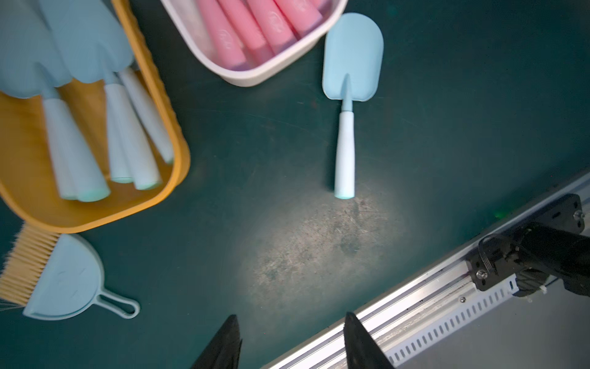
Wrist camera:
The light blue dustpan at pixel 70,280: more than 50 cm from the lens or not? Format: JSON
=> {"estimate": false}
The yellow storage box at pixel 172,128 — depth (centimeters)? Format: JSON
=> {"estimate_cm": 19.9}
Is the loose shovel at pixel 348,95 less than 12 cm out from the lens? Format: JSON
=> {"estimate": false}
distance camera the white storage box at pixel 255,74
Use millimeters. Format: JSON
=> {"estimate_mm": 195}
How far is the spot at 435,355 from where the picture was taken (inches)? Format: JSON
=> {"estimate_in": 14.7}
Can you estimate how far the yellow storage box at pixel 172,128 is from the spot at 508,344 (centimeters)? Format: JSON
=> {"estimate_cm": 64.1}
